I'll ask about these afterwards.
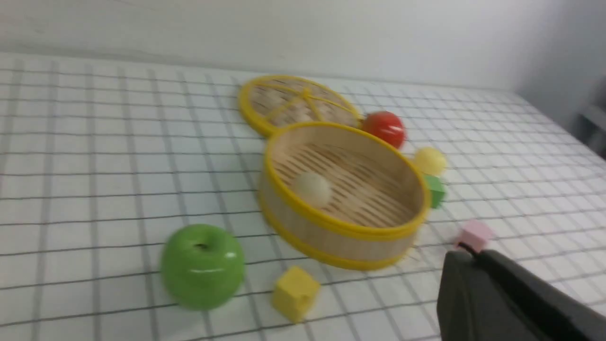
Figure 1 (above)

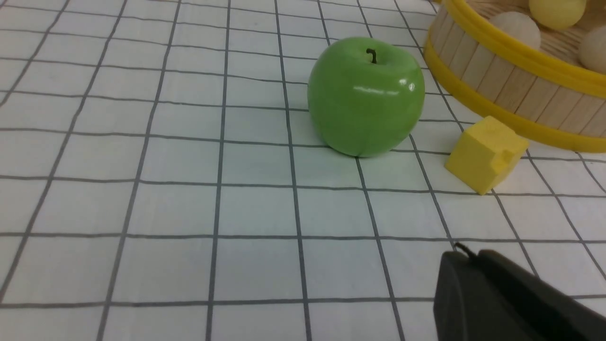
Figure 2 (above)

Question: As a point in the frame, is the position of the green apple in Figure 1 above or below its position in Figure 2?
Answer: Below

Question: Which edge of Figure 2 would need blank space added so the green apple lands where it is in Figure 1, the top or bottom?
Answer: Top

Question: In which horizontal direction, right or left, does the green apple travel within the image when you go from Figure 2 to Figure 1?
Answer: Left

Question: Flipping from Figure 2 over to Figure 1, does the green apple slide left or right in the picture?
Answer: Left

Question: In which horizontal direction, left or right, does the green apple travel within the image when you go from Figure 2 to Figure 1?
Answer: Left

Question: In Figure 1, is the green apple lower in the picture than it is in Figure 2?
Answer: Yes

